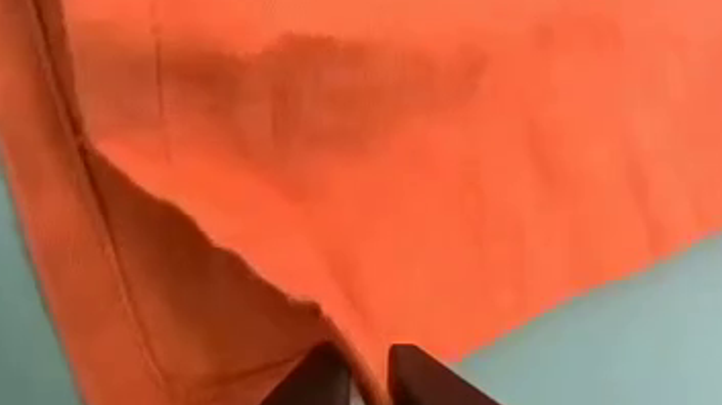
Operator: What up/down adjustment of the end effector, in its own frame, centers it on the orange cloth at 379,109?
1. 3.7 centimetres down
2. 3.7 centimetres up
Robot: 2
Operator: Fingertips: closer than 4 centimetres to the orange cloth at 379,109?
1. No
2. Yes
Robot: 1
